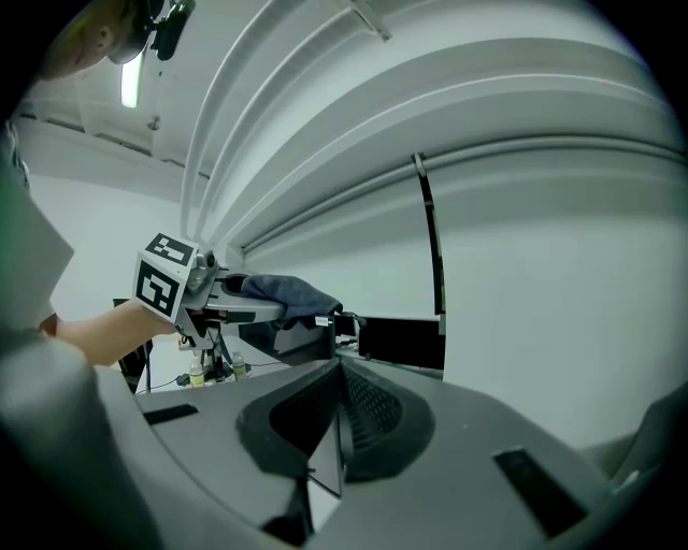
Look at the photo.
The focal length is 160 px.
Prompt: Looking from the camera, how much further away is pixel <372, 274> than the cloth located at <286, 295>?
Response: About 432 millimeters further away.

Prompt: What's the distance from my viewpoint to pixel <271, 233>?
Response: Somewhere near 1172 millimeters.

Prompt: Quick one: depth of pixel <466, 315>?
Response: Approximately 412 millimeters.

